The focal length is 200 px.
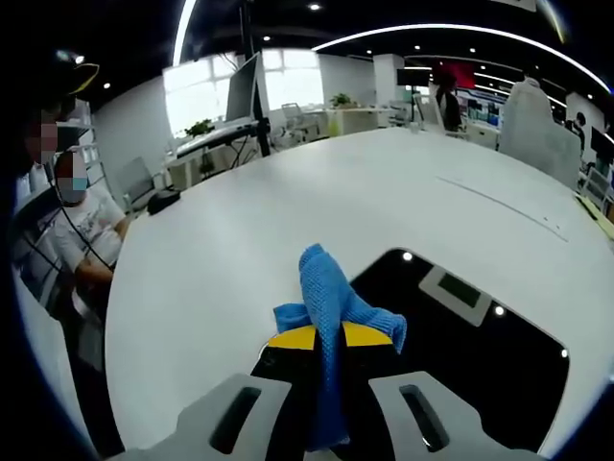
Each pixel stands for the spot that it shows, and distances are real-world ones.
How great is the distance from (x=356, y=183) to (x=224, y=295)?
25.7 cm

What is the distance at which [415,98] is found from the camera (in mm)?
1540

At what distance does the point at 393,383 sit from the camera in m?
0.052

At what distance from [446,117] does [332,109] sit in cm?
260.8

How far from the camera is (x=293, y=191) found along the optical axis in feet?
1.063

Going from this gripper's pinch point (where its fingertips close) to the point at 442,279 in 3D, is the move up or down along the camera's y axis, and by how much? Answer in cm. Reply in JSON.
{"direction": "up", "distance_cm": 2.0}

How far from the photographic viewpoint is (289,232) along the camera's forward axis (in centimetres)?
23.2

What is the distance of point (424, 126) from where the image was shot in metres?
1.659

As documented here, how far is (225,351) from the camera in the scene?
12.2 centimetres

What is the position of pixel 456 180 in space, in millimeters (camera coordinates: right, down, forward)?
(262, -108, 313)

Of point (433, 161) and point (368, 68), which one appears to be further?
point (368, 68)

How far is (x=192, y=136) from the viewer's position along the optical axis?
6.023ft

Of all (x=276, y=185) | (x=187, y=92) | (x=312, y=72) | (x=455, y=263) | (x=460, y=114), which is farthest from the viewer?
(x=312, y=72)

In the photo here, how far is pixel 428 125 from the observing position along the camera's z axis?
1.595 m

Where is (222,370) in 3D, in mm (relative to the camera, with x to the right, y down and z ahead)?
(-69, 95, 109)

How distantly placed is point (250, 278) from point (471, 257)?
0.221 meters

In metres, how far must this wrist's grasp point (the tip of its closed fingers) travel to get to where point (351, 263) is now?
0.065

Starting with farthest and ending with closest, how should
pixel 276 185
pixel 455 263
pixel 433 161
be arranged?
pixel 433 161
pixel 276 185
pixel 455 263

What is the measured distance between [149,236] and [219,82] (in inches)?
185.03

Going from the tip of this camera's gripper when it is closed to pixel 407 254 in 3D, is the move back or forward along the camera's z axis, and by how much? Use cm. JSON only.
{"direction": "forward", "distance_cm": 4.6}

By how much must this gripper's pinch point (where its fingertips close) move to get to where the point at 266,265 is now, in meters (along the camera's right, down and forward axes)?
(-0.063, -0.027, 0.065)

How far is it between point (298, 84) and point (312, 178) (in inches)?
207.81

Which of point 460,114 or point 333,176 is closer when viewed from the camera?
point 333,176

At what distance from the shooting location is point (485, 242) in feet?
0.577

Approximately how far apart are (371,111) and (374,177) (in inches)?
135.86

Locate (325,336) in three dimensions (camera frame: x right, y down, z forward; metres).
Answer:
(0.003, 0.052, 0.096)

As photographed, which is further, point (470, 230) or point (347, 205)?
point (347, 205)
